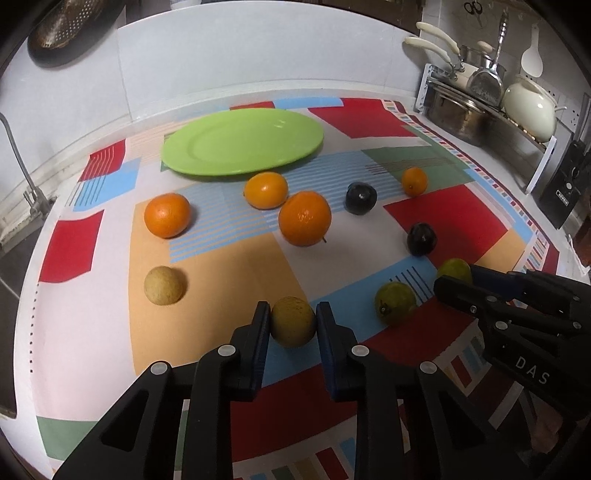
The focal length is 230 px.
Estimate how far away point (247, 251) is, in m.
0.169
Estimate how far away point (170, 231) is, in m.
0.162
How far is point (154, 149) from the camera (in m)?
0.288
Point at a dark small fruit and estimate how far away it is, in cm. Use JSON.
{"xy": [362, 195], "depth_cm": 18.3}
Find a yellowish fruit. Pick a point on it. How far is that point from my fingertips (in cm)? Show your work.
Where the fingertips would meet: pixel (292, 309), depth ≈ 13.1 cm
Yellowish fruit: pixel (292, 315), depth ≈ 11.0 cm
Forward = object depth - fingertip depth = 11.0 - 13.1 = -2.1 cm
Right of the fingertips ≈ 0.0 cm
Down from the fingertips ≈ -0.2 cm
Distance = sqrt(forward^2 + right^2 + down^2) = sqrt((-2.1)^2 + 0.0^2 + (-0.2)^2) = 2.1 cm
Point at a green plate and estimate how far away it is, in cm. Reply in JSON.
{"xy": [243, 140], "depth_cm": 28.1}
